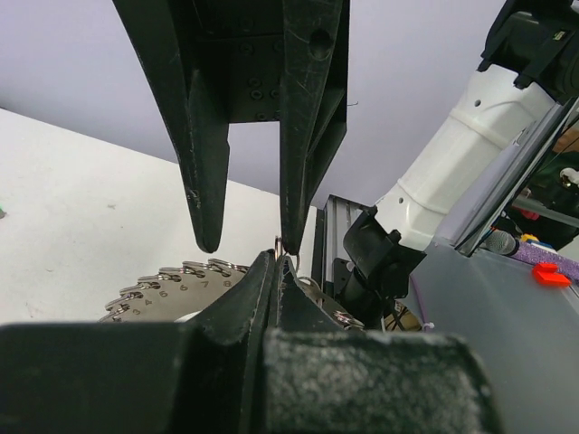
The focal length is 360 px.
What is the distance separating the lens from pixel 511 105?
1.053 feet

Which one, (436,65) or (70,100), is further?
(70,100)

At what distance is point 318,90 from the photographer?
0.13 m

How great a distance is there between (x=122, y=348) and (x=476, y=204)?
2.532ft

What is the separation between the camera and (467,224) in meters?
0.72

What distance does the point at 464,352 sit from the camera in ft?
0.11

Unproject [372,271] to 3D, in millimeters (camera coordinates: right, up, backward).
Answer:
(96, -58, -405)

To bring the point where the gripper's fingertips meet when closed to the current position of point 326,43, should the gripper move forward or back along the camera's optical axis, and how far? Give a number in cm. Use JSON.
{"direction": "back", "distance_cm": 2.7}

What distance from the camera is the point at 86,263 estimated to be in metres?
0.43

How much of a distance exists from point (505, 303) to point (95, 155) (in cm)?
77.7

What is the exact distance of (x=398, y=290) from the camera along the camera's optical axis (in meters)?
0.42

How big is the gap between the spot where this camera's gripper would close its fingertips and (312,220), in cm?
51.9

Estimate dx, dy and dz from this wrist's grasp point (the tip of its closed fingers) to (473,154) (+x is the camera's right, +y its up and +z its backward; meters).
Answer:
(0.189, 0.083, -0.200)

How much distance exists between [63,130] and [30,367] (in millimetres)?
767

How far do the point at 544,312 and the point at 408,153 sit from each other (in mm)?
383

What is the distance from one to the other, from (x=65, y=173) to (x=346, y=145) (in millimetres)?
489

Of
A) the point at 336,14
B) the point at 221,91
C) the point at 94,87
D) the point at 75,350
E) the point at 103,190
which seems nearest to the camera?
the point at 75,350

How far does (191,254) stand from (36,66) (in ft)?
1.68

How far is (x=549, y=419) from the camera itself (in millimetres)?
449

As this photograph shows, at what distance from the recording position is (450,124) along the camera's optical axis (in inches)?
14.34

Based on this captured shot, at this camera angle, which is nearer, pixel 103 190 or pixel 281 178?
pixel 281 178

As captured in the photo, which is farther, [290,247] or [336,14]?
[290,247]

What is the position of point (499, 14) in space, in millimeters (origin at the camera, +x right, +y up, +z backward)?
(203, 197, -336)

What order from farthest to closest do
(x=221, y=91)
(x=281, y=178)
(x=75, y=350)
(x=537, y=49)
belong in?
1. (x=537, y=49)
2. (x=221, y=91)
3. (x=281, y=178)
4. (x=75, y=350)

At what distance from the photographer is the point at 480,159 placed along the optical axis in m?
0.35

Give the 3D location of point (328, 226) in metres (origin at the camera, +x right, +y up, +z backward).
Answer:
(0.076, -0.010, -0.659)

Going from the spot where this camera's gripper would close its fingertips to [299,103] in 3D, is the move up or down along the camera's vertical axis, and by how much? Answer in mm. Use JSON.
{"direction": "up", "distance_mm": 60}
